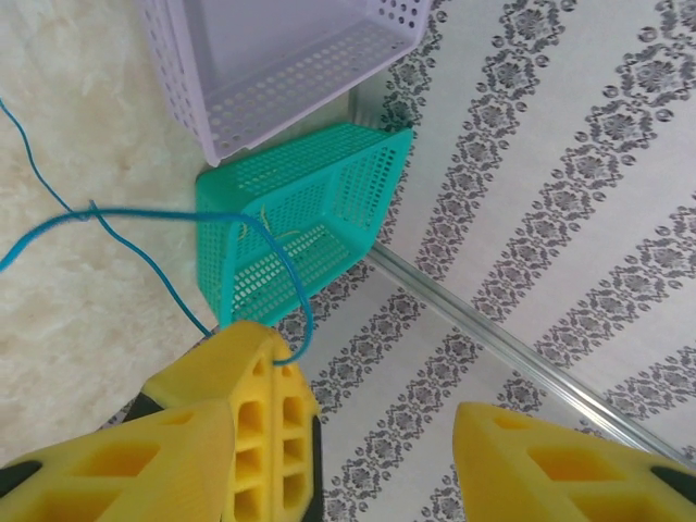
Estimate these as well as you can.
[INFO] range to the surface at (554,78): 47.1 cm
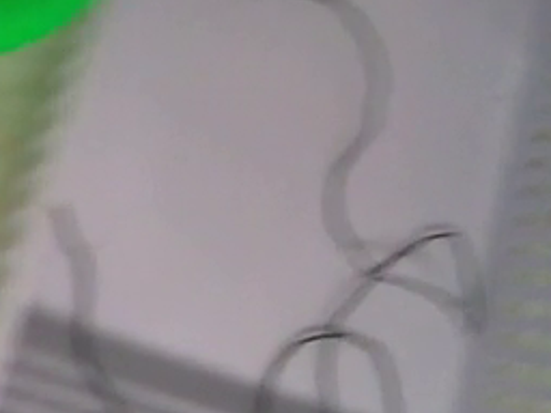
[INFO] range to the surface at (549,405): 38.4 cm
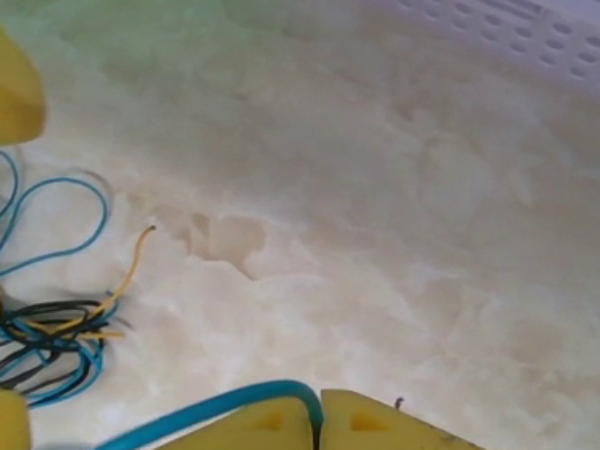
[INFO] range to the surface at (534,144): 30.4 cm
